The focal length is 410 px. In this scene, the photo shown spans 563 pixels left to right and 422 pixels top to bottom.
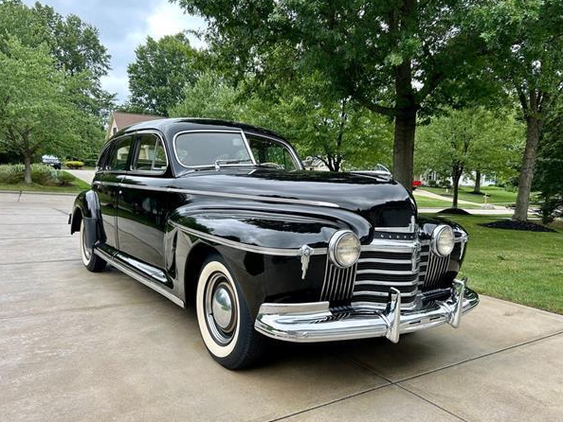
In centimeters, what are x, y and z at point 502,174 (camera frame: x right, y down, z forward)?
(1013, -167, 1886)

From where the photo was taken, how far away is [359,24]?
7.90 meters

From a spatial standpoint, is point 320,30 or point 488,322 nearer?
point 488,322

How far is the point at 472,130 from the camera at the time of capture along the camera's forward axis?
58.0 ft

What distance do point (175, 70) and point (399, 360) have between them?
196 ft

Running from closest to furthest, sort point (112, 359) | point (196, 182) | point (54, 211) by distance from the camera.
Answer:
1. point (112, 359)
2. point (196, 182)
3. point (54, 211)

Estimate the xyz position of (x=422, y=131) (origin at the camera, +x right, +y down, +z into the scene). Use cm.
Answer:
(683, -389, 2007)

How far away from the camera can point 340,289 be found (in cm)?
270

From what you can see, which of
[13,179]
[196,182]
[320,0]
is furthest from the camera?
[13,179]

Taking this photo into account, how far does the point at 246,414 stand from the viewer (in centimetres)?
237

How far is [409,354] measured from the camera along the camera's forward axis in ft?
10.9

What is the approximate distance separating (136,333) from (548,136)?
17.6 meters

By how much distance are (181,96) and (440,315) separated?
194 feet

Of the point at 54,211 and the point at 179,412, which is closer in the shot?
the point at 179,412

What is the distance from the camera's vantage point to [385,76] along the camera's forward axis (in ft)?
34.2

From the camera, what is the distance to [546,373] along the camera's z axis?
3033mm

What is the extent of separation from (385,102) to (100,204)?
888 cm

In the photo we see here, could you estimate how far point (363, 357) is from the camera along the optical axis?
3215mm

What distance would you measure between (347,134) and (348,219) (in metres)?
12.8

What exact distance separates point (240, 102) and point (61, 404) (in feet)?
36.1

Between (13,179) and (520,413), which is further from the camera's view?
(13,179)

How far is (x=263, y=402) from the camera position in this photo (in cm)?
251

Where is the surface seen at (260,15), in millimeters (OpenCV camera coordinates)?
(-468, -4302, 9150)
